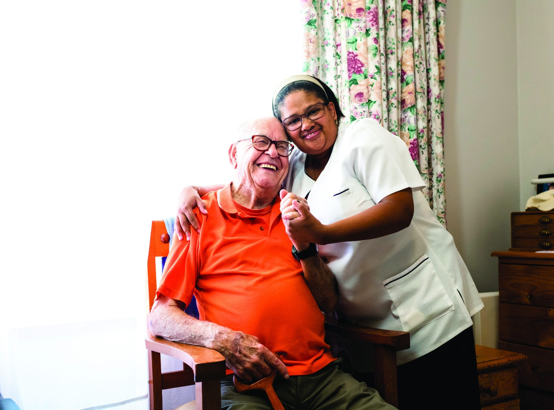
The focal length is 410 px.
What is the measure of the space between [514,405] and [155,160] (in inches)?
77.1

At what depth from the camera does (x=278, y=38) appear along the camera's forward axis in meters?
2.12

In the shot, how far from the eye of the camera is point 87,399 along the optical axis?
1558 mm

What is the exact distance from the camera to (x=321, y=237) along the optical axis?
1.18 m

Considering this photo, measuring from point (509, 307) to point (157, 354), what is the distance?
2.01 meters

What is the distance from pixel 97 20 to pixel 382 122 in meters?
1.45

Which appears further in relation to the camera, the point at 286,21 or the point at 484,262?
the point at 484,262

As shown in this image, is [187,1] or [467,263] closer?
[187,1]

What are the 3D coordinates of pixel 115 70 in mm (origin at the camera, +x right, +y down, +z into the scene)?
(-667, -554, 1702)

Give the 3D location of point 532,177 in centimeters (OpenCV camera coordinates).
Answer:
(188, -20, 304)

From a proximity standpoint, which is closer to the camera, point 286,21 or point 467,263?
point 286,21

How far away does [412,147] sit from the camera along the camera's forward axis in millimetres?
2389

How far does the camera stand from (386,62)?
7.73 feet

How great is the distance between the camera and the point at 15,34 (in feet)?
5.00

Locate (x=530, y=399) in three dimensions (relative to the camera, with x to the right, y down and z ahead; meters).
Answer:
(1.42, 1.09, 2.32)

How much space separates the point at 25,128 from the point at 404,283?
147 cm

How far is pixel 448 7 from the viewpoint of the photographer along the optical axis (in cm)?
284

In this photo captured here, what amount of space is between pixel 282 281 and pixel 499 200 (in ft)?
7.70

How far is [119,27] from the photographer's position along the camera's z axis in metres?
1.72

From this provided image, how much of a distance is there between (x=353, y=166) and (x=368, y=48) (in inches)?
44.8

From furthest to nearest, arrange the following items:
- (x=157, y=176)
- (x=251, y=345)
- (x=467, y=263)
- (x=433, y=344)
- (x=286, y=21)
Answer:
(x=467, y=263) → (x=286, y=21) → (x=157, y=176) → (x=433, y=344) → (x=251, y=345)

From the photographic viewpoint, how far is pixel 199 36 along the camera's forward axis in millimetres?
1920

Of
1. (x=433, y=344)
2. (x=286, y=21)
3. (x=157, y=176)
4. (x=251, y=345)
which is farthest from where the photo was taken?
(x=286, y=21)
